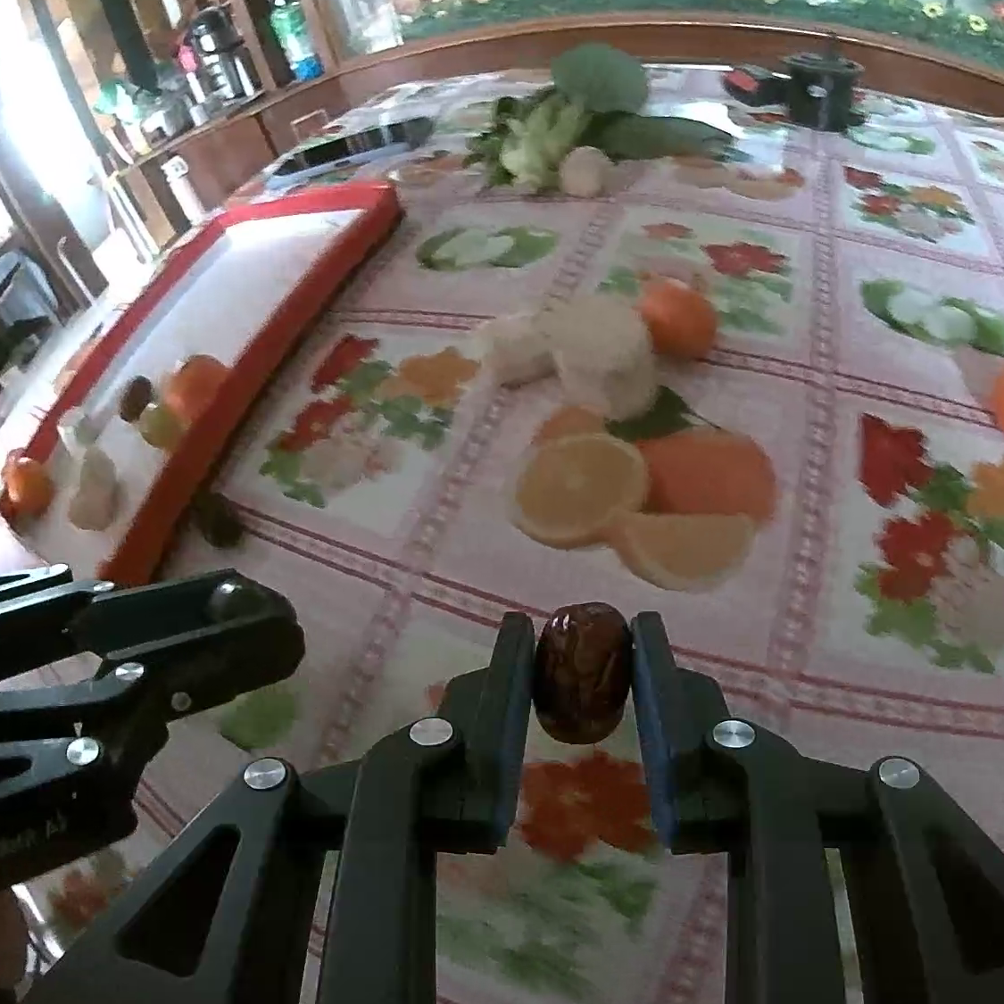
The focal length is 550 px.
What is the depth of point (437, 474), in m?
0.20
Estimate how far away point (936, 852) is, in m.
0.05
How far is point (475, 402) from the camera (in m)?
0.22
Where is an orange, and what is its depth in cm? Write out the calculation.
Position in the image: (576, 482)
Edges: (512, 497), (647, 483)
Apparent span = sqrt((647 - 512)**2 + (497 - 483)**2) = 136 px
Real span ~ 4.7 cm
Distance = focal length * real span / apparent span = 550 * 4.7 / 136 = 19.0 cm
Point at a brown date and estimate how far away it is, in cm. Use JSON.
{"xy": [586, 643], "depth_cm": 11.1}
